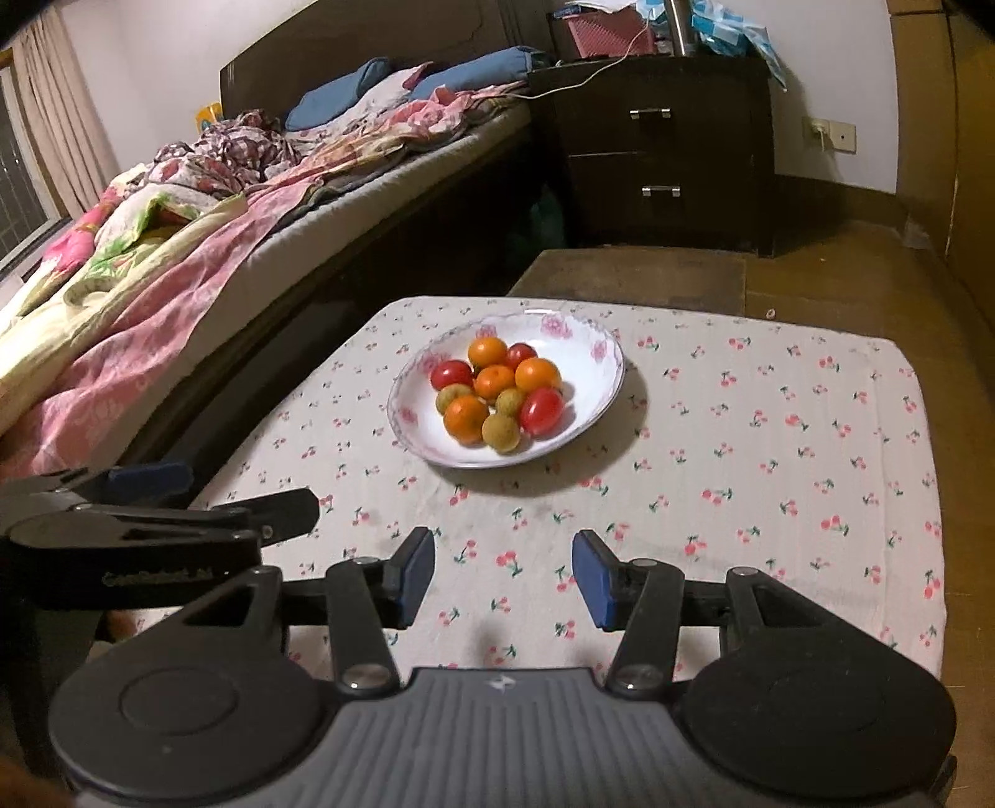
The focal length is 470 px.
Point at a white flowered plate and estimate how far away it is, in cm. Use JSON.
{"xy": [589, 357], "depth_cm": 37.2}
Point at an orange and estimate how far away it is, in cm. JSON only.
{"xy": [464, 416], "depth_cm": 33.3}
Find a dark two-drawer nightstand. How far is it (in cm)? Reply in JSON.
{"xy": [661, 153], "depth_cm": 87.9}
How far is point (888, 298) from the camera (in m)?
0.753
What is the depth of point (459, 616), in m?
0.257
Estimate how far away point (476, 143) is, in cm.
75.7
